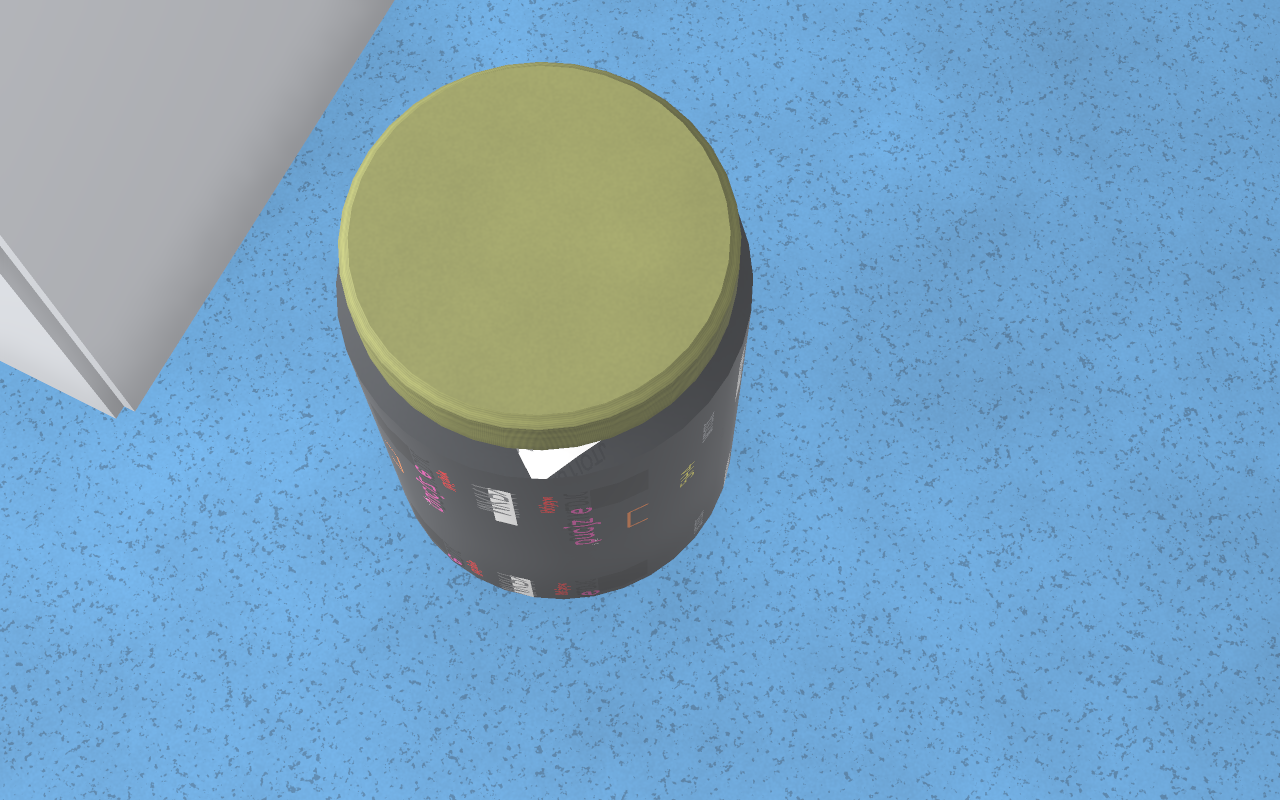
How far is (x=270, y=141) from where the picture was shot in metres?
0.446

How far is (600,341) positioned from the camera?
324mm

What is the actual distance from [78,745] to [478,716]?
88 millimetres

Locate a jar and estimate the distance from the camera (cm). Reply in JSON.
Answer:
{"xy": [549, 323], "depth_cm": 32.5}

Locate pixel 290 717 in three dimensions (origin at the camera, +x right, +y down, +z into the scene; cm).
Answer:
(-7.8, 7.1, 41.8)

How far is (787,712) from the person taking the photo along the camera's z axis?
0.418 metres

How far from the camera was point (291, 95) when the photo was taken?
0.446m

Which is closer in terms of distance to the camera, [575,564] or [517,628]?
[575,564]

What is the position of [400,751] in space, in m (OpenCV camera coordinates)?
(-0.053, 0.078, 0.415)

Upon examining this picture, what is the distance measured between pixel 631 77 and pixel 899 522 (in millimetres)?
131

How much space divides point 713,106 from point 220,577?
166 mm

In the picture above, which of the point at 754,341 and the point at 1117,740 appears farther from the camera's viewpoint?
the point at 754,341

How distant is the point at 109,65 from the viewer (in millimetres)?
360

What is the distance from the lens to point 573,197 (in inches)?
13.11

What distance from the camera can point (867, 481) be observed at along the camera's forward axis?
0.436 metres

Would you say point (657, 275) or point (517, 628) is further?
point (517, 628)

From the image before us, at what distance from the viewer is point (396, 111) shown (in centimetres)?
46.9

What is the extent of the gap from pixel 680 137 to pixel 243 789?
17.9cm
